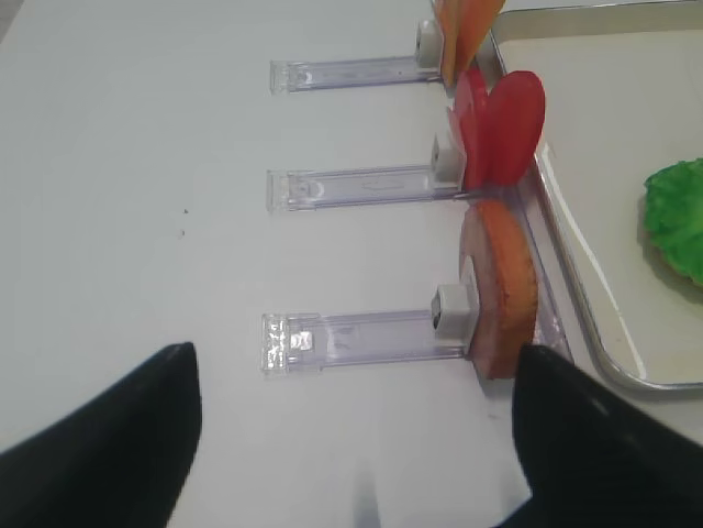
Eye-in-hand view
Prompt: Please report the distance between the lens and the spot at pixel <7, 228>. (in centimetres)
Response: 40.1 cm.

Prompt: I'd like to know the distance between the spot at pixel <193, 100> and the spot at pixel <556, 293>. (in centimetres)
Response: 34.0 cm.

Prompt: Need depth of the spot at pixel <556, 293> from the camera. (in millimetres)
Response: 353 mm.

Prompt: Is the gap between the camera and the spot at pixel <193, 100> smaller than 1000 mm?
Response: Yes.

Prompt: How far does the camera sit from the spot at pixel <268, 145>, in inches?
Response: 17.5 in.

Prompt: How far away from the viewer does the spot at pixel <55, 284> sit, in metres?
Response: 0.371 m.

